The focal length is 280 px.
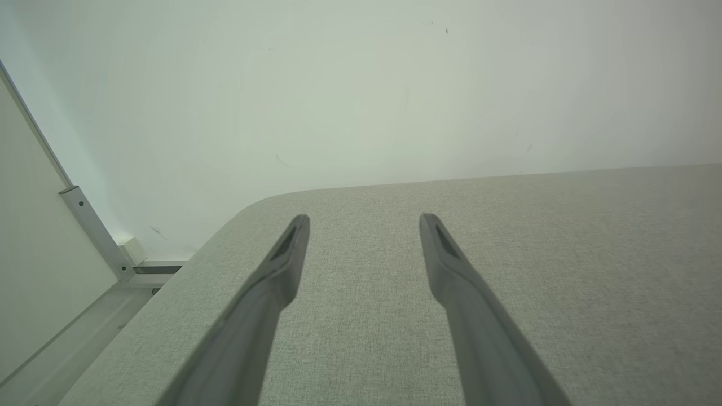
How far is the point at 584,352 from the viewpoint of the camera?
20.0cm

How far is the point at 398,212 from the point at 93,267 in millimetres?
934

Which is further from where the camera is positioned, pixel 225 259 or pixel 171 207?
pixel 171 207

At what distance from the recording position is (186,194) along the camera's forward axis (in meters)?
0.81

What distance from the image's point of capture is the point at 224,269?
359 mm

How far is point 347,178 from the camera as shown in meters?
0.72

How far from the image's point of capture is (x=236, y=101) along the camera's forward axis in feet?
2.18

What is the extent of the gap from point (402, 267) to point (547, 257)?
15.0cm

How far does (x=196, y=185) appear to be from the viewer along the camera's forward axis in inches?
31.22

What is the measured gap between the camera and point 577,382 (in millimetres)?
185

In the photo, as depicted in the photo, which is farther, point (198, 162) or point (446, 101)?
point (198, 162)

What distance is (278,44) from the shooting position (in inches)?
23.42

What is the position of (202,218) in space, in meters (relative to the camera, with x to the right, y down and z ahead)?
(-0.497, 0.012, 0.848)

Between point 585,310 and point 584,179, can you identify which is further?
point 584,179

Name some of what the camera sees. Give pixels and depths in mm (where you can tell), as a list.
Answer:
- pale panel (33,236)
- metal rail (90,231): 768 mm

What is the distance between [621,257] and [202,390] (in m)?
0.36

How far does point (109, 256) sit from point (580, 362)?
1108 mm

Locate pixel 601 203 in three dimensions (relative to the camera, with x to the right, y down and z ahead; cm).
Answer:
(31.7, -1.5, 35.3)
